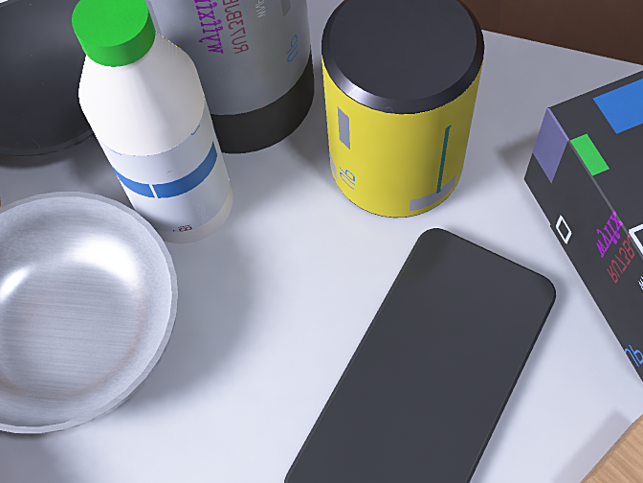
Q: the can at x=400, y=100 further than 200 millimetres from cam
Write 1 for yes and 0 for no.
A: 1
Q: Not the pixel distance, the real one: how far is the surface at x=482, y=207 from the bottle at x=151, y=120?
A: 193 millimetres
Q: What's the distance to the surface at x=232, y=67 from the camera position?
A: 431 millimetres
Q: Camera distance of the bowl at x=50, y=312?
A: 463 millimetres
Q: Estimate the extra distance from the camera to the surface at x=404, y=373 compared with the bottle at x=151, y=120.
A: 57 millimetres
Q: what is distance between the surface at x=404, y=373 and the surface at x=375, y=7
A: 176 millimetres
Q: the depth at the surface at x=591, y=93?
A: 422 millimetres
